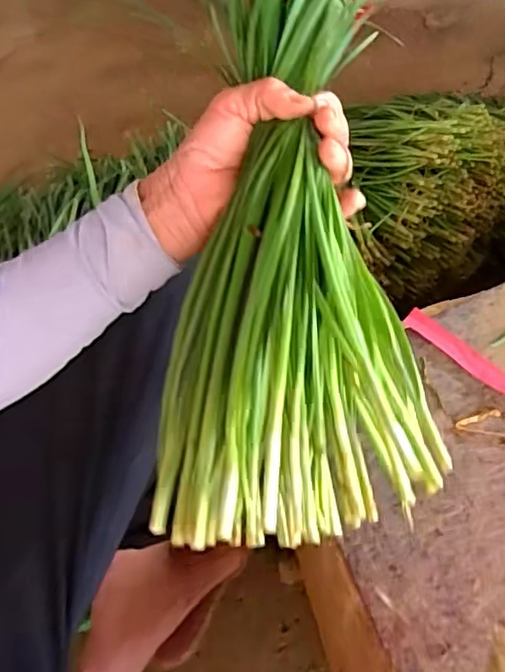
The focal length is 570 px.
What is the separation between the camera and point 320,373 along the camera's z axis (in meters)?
0.283

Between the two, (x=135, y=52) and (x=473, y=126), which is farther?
(x=135, y=52)

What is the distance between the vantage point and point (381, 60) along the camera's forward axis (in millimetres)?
1258

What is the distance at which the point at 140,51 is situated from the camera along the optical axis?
136.8 centimetres

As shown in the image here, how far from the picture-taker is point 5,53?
4.408ft

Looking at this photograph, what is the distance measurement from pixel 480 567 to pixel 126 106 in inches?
46.10

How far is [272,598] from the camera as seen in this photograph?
0.702 m

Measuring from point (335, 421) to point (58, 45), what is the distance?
141.6cm

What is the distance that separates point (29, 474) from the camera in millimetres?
402

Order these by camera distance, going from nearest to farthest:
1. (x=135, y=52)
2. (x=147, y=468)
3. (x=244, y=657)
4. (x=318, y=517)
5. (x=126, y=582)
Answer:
(x=318, y=517)
(x=147, y=468)
(x=126, y=582)
(x=244, y=657)
(x=135, y=52)

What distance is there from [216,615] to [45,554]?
14.07 inches

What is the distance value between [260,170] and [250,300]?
81 mm

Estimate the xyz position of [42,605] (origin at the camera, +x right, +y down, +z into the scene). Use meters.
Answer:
(-0.104, 0.136, 0.387)

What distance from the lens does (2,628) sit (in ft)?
1.251

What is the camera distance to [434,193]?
2.098ft

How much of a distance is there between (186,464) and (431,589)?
195 millimetres

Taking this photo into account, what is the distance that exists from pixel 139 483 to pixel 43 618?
0.081 meters

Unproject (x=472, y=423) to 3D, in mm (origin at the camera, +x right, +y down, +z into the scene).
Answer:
(171, 61, 432)

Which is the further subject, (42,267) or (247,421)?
(42,267)

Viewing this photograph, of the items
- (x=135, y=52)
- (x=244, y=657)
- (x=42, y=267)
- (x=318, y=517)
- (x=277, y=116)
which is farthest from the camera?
(x=135, y=52)

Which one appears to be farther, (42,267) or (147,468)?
(147,468)

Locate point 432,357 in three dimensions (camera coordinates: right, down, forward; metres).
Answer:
(0.152, 0.013, 0.464)

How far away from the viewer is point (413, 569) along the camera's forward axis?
394 millimetres
